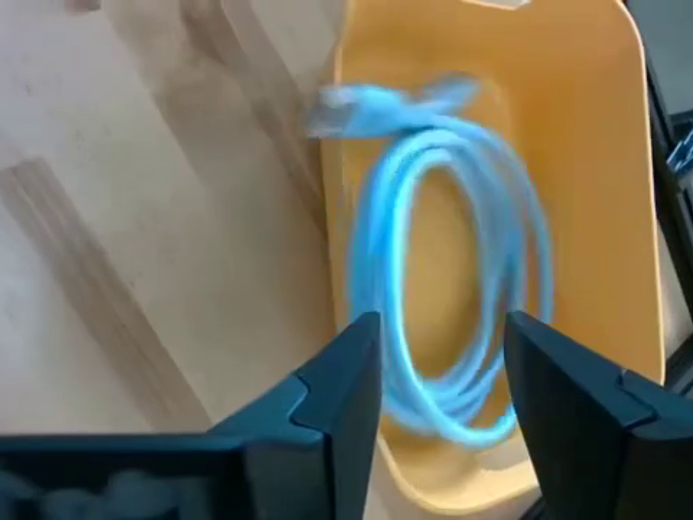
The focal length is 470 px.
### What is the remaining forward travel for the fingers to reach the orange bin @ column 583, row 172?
~5.6 in.

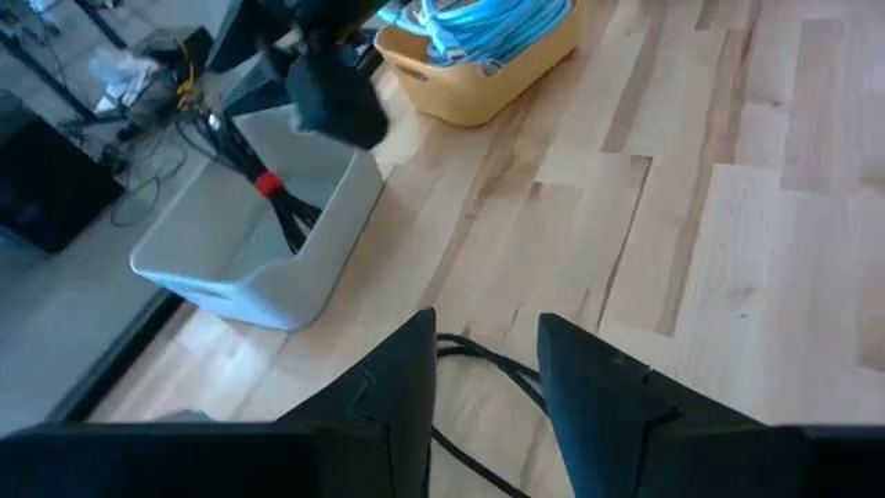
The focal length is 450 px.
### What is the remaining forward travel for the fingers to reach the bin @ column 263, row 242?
~12.2 in.

